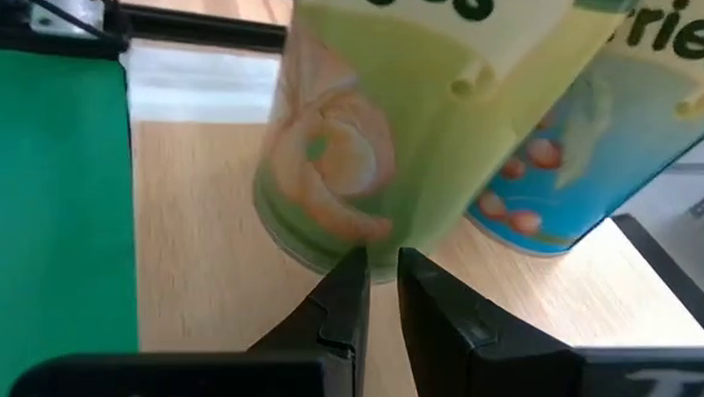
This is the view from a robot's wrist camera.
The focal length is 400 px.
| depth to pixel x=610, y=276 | 16.1 centimetres |
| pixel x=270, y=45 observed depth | 44.7 centimetres |
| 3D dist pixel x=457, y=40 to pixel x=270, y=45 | 41.5 centimetres |
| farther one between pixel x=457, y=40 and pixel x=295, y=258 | pixel x=295, y=258 |
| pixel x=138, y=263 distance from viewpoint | 10.6 centimetres |
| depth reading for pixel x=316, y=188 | 10.3 centimetres |
